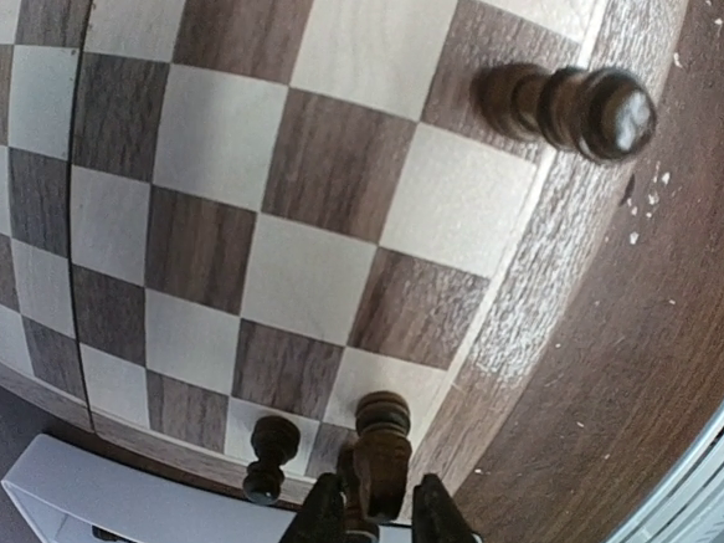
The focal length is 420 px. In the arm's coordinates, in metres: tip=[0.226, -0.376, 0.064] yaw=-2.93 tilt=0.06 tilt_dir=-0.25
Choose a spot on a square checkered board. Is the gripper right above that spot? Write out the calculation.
Square checkered board: at (297, 198)
Spot straight below the gripper: (382, 434)
Error right in the picture: about -0.021 m
Error up in the picture: about 0.065 m
Picture right, in the arm's axes = (cos(yaw), sin(yaw)) = (cos(-2.93), sin(-2.93)) = (-0.978, -0.210)
Picture up, in the arm's axes = (-sin(yaw), cos(yaw)) = (0.210, -0.978)
Move = error right * picture right + error up * picture up = -0.021 * (-0.978, -0.210) + 0.065 * (0.210, -0.978) = (0.034, -0.059) m
New position = tip + move = (0.226, -0.376) + (0.034, -0.059) = (0.260, -0.435) m
Length of the move = sqrt(0.034^2 + (-0.059)^2) = 0.068 m
Lined up (within 0.02 m)? 0.068 >= 0.02, so no
